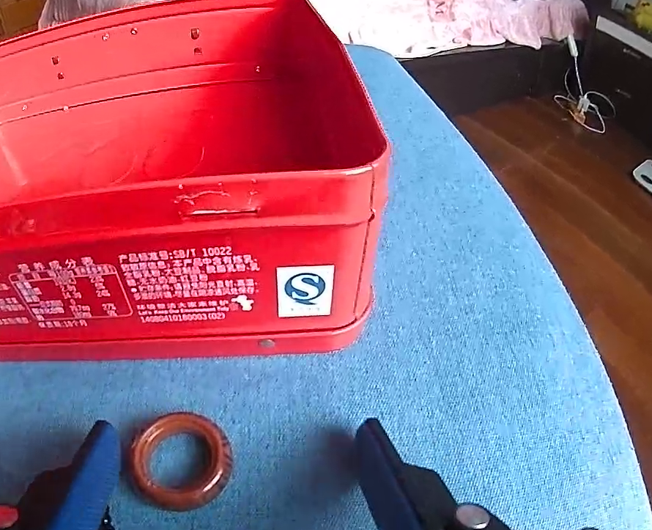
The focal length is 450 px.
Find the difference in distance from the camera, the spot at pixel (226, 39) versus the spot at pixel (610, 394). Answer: about 13.0 cm
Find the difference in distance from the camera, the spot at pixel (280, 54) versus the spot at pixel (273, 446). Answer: about 16.0 cm
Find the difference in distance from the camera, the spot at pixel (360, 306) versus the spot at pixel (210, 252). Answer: about 2.8 cm
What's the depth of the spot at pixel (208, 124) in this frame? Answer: about 25.3 cm
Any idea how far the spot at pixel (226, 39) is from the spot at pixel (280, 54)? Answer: about 3.7 cm
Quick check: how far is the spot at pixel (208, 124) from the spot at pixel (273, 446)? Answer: about 19.7 cm
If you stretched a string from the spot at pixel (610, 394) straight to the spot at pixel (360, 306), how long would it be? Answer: about 10.7 cm
